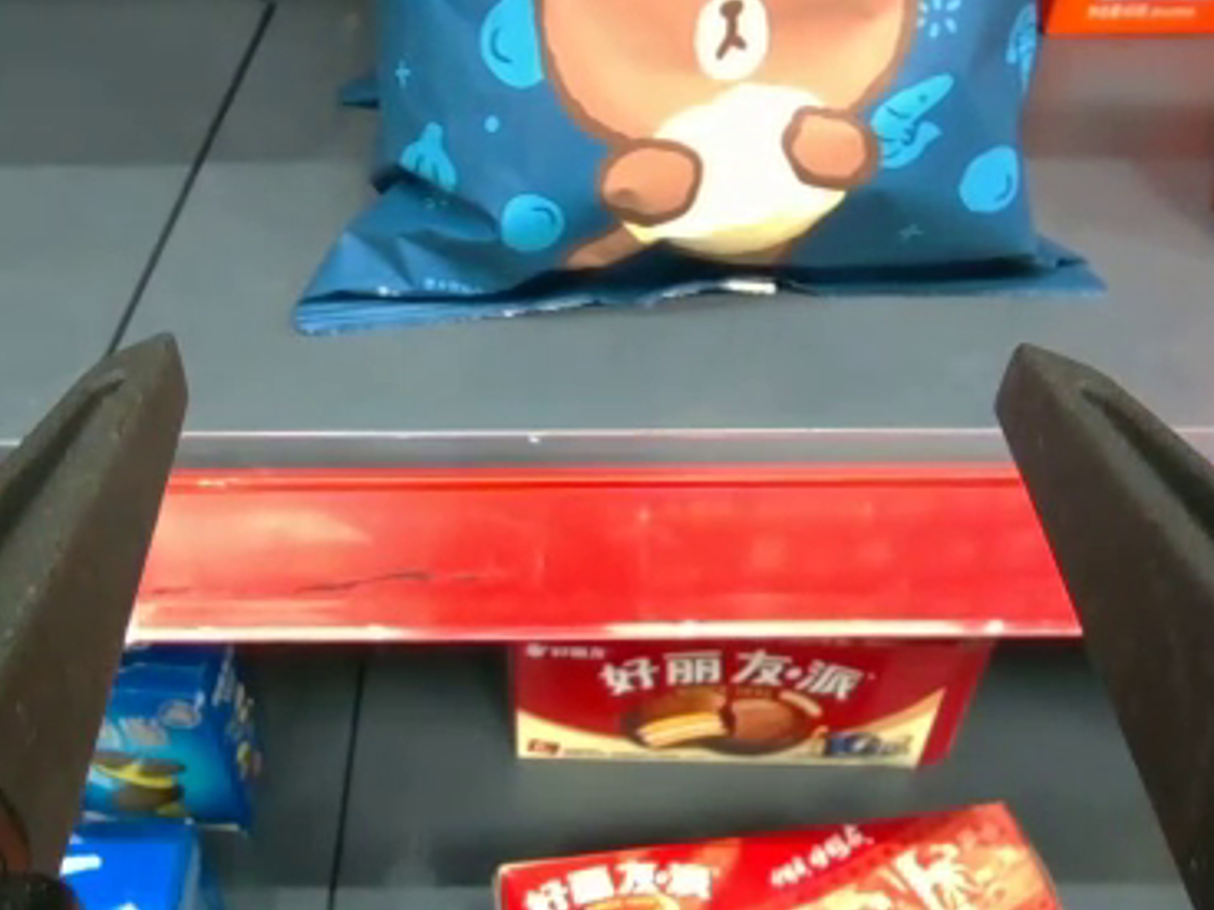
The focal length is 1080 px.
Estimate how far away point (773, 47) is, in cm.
23.7
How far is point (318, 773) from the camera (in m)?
0.560
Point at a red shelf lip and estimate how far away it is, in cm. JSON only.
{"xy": [516, 555], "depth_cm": 24.1}
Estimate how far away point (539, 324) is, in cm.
27.1
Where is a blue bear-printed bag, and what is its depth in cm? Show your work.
Position in the image: (707, 41)
Edge pixels: (376, 73), (1038, 35)
Size in pixels = √((1038 − 376)² + (73 − 35)²) = 663 px
Real size ≈ 15.6 cm
Distance = focal length × real size ÷ size in pixels = 1080 × 15.6 ÷ 663 = 25.4 cm
